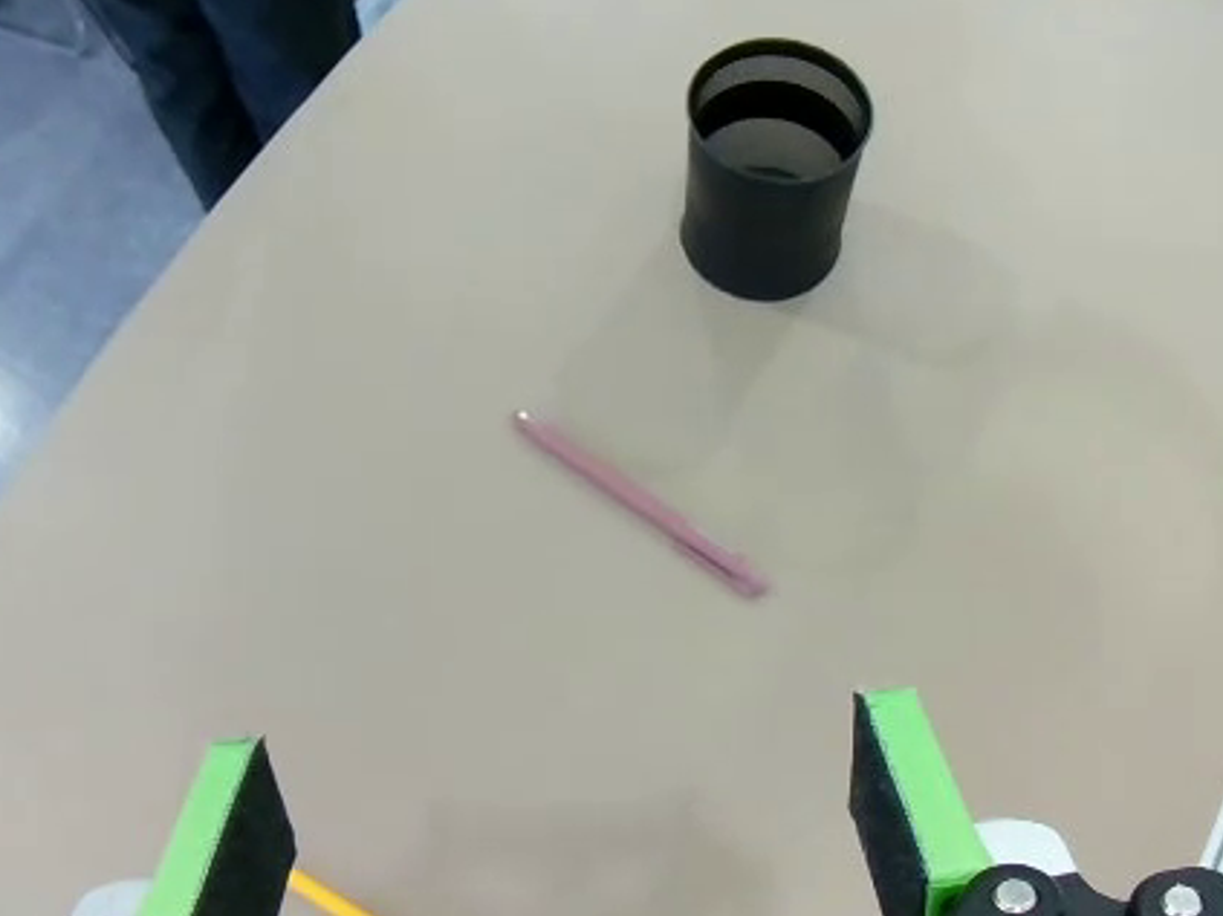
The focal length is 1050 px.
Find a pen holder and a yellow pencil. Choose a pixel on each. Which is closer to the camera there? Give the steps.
Pen holder: at (782, 114), depth: about 48.2 cm
Yellow pencil: at (351, 914), depth: about 40.9 cm
Comparison: 40.9 < 48.2
Closer: yellow pencil
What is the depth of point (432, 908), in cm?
41.5
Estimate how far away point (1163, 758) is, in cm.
40.6
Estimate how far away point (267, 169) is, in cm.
57.1
